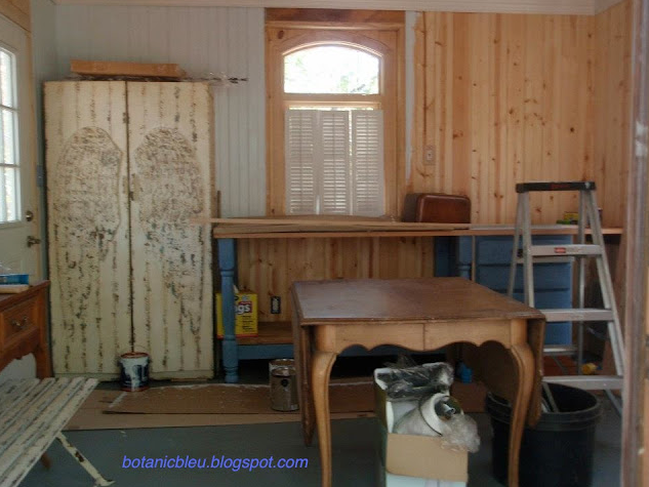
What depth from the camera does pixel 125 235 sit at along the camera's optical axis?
15.8 ft

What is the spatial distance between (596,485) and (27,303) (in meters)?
2.60

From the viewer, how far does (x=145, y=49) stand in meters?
5.29

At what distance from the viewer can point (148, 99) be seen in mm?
4777

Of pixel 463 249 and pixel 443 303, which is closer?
pixel 443 303

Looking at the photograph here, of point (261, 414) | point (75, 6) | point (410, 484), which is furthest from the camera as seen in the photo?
point (75, 6)

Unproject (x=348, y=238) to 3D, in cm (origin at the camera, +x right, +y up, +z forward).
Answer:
(19, 4, 552)

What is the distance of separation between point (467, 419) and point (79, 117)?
3.35 m

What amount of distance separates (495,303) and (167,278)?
261 cm

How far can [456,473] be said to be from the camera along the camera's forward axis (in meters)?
2.71

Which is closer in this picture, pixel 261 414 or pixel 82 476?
pixel 82 476

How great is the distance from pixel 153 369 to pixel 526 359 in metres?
2.92

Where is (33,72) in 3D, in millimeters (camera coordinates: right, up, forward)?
(-1926, 1133, 4652)

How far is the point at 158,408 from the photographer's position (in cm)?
429

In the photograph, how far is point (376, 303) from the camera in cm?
300

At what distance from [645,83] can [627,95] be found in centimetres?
423

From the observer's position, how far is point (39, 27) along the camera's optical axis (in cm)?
482

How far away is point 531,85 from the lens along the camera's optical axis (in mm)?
5639

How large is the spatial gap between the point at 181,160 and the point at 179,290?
0.89 meters

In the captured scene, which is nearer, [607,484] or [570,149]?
[607,484]

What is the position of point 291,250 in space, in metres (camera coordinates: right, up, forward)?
(-0.26, -0.06, 5.48)

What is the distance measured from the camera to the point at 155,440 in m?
3.75

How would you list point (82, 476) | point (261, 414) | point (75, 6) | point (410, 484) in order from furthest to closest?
point (75, 6)
point (261, 414)
point (82, 476)
point (410, 484)
